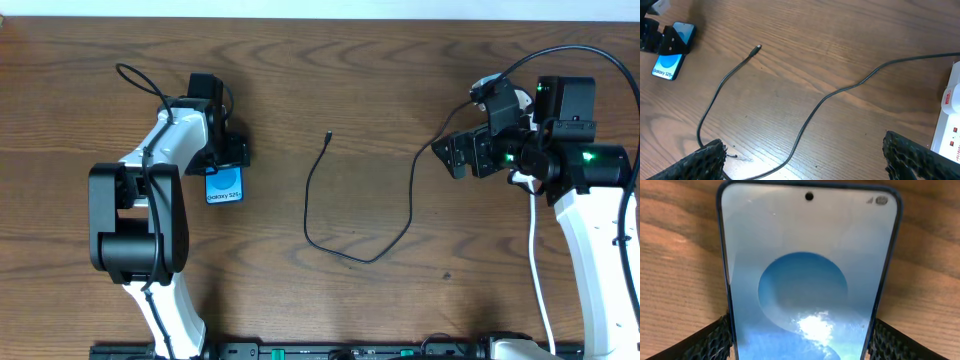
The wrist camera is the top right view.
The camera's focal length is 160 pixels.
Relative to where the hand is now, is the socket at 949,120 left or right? right
